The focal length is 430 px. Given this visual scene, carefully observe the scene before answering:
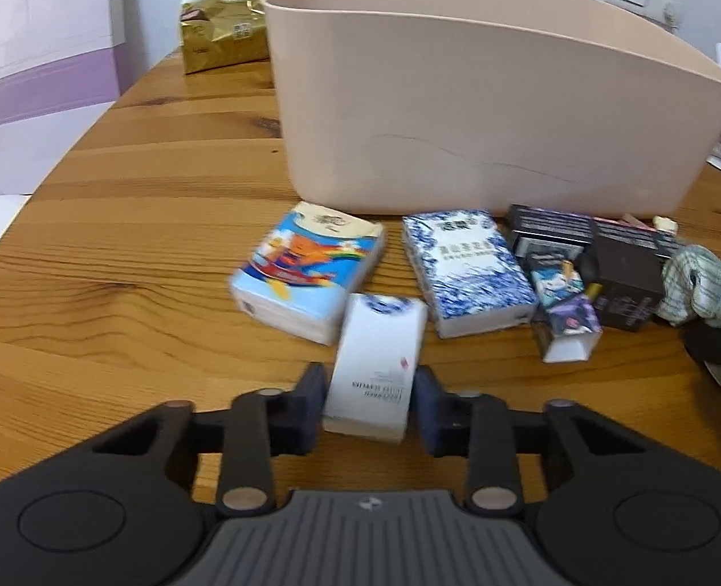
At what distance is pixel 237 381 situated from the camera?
0.534 ft

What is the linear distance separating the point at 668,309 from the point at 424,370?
12.7 cm

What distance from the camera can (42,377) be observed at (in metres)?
0.155

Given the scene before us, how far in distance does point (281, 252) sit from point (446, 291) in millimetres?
71

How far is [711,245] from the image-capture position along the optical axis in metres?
0.227

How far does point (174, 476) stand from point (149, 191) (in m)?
0.224

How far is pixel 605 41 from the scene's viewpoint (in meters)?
0.281

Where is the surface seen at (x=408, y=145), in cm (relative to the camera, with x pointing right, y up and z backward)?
(2.2, 6.9, -19.0)

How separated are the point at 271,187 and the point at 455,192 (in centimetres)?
10.9

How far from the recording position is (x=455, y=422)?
0.102 metres

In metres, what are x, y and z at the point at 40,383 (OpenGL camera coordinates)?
(-0.148, -0.044, -0.153)

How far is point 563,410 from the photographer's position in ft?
0.292

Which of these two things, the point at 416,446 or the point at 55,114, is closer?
the point at 416,446

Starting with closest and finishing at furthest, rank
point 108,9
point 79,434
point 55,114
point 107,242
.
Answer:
point 79,434 → point 107,242 → point 108,9 → point 55,114

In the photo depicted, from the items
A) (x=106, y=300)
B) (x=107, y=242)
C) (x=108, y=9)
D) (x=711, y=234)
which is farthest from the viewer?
(x=108, y=9)

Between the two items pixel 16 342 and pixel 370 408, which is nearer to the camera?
pixel 370 408

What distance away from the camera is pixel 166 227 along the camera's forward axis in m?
0.223

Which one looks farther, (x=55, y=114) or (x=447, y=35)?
(x=55, y=114)

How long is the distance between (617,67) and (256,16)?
14.41 inches

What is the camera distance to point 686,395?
0.155 meters

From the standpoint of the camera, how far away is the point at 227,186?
24.6 centimetres

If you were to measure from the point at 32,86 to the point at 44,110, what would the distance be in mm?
53

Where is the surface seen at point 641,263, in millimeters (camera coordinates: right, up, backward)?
(133, 13, -169)
